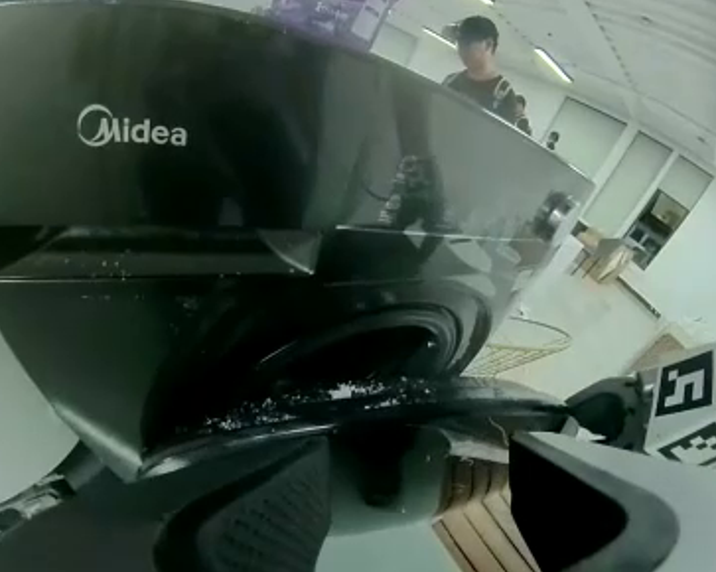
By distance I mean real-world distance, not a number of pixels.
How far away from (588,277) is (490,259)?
180.19 inches

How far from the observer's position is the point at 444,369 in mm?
490

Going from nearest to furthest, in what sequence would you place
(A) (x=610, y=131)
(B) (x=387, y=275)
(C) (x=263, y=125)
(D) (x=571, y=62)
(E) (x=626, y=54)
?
(C) (x=263, y=125), (B) (x=387, y=275), (E) (x=626, y=54), (D) (x=571, y=62), (A) (x=610, y=131)

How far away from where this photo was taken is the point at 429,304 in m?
0.300

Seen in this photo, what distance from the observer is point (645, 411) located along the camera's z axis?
17.1 centimetres

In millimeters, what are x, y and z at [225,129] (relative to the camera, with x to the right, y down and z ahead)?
(-59, -67, 119)

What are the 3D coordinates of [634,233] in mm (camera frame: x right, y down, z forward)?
(4596, -951, 3655)

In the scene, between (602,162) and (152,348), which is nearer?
(152,348)

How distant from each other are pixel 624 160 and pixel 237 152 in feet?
20.104

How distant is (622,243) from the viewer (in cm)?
308.1

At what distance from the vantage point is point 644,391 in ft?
0.568

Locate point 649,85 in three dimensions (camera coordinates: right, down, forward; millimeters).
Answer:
(3652, -2758, 2300)

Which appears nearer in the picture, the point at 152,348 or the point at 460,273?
the point at 152,348

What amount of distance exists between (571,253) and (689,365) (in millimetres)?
3340

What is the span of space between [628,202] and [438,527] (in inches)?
224.14

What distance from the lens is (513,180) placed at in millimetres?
218

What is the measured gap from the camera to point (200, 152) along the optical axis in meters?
0.121

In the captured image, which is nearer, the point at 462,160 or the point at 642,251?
the point at 462,160

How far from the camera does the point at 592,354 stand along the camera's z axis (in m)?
2.050

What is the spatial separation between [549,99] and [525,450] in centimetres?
633.2

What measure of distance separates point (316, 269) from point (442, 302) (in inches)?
6.56

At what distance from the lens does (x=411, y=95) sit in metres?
0.140

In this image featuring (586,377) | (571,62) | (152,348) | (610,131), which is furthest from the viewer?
(610,131)
